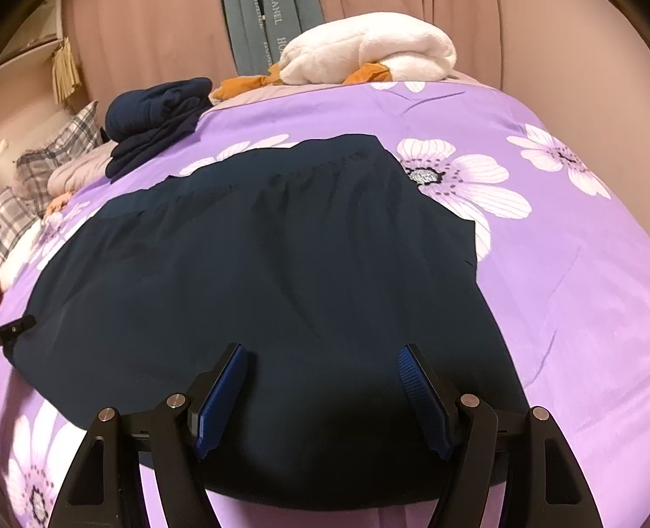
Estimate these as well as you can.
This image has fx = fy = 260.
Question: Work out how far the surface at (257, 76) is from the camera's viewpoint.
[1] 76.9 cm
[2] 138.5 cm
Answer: [1]

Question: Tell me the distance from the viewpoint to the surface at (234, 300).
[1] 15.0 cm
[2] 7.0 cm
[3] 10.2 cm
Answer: [1]

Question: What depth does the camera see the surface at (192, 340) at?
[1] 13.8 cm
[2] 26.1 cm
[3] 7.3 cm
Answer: [1]

